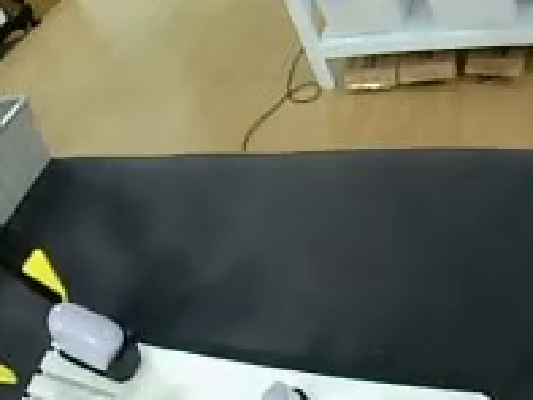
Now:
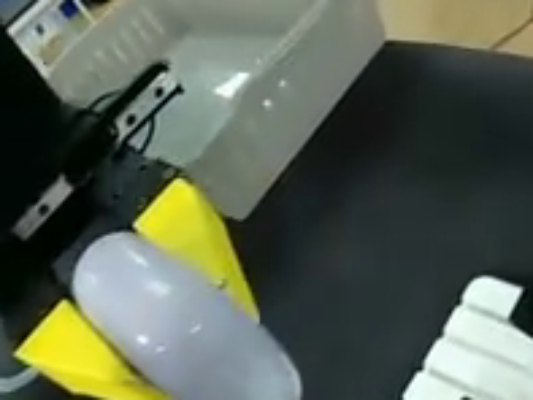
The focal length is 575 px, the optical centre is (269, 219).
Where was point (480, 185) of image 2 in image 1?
[84, 265]
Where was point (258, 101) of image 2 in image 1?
out of view
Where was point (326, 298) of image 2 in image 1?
out of view
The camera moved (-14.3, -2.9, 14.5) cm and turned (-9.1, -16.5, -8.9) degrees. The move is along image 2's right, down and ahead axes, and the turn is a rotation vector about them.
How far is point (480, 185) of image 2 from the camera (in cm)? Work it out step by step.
Same point in image 1: (84, 265)
Lens distortion: too large to triangulate
Depth: about 33.0 cm
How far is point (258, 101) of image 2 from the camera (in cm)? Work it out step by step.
Same point in image 1: out of view, so can't triangulate
Depth: about 37.9 cm
